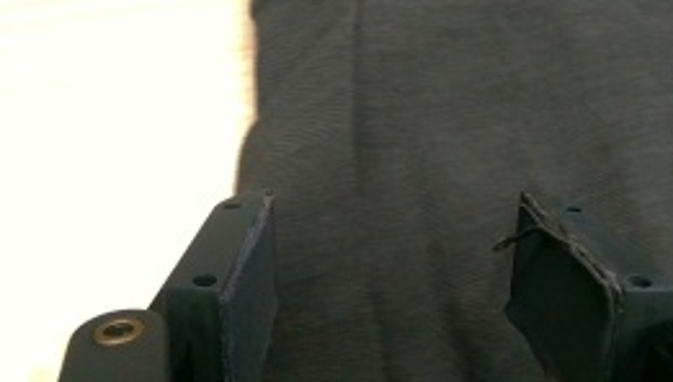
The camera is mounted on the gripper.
I need to know if pixel (x=9, y=354) is closer than 20 cm to the camera.
[1] Yes
[2] No
Answer:
1
Is it pixel (x=388, y=336) or pixel (x=225, y=27) that's farther from the camera?
[1] pixel (x=388, y=336)
[2] pixel (x=225, y=27)
Answer:
2
Depth of pixel (x=571, y=215) from the viewer?
[1] 18.7 cm
[2] 9.4 cm
Answer:
2
